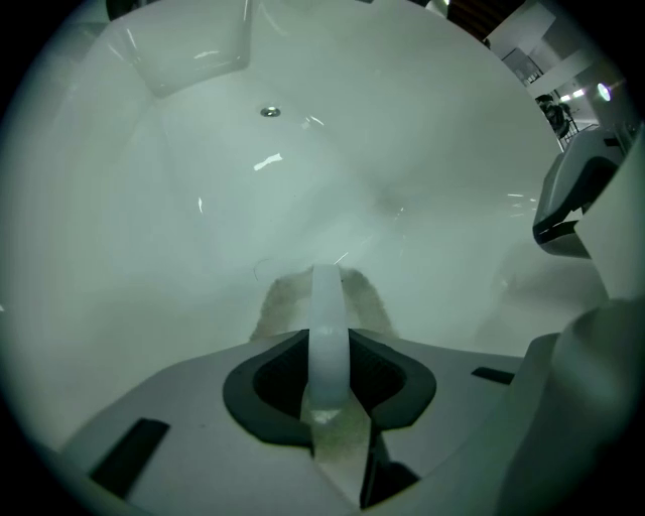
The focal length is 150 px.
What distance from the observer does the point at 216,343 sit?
23.7 centimetres

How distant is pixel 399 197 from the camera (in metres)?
0.365

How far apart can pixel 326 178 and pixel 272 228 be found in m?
0.189

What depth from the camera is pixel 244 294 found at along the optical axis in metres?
0.268

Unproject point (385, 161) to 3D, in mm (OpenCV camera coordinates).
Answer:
(170, -259, 358)

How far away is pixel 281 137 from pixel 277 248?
328 millimetres

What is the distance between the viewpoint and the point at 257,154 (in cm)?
33.2

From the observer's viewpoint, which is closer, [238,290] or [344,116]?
[238,290]

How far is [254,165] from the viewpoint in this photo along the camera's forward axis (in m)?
0.324

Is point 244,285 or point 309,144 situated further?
point 309,144

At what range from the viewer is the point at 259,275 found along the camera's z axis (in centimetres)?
28.3

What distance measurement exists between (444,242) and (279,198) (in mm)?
424

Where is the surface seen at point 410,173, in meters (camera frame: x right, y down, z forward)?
(0.228, -0.216, 0.335)

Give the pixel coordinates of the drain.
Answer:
[269, 110]

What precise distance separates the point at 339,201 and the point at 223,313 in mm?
355

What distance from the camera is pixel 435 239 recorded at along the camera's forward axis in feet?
1.115

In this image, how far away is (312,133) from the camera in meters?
0.387
